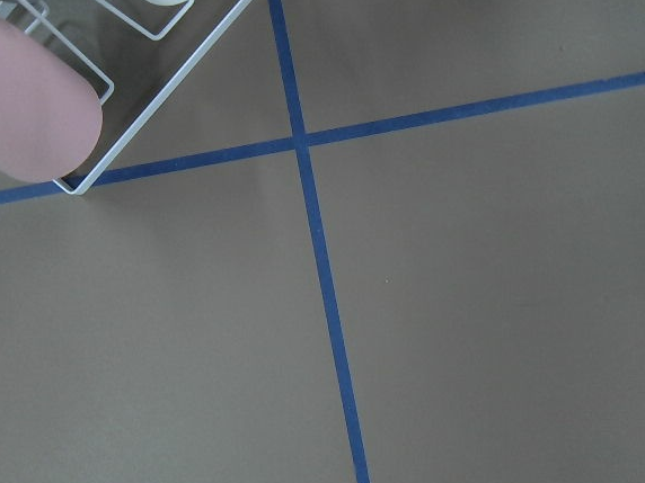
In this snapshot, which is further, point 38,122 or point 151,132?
point 151,132

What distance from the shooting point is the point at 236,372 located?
40.8 centimetres

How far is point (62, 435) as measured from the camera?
0.410 metres

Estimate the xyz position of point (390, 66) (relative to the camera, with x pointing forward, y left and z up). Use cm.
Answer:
(39.5, -5.2, 13.2)

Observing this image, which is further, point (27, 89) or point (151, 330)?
point (151, 330)

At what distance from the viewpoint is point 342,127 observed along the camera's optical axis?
0.398 meters

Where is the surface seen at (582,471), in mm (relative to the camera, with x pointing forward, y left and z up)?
(413, -204, -180)

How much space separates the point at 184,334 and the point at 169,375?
3.4 centimetres

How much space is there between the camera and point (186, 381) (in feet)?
1.340

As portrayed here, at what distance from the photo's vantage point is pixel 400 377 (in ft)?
1.341

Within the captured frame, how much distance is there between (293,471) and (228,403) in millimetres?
74

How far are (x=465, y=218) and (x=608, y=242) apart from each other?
0.112 meters

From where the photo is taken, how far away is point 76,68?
39.4 cm

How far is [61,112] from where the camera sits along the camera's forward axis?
11.90 inches

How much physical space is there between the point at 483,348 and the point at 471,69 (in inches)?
8.44

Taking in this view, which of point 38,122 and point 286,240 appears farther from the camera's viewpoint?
point 286,240

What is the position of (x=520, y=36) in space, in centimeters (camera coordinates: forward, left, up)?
(39.4, -15.0, 15.5)

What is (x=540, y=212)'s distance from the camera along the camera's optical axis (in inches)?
15.81

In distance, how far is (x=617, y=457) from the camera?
1.352 feet

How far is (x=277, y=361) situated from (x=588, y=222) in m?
0.261

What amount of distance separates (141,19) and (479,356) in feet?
1.195
